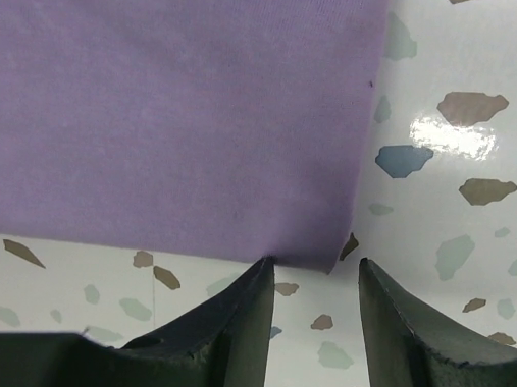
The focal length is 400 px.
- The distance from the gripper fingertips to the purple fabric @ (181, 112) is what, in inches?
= 2.8
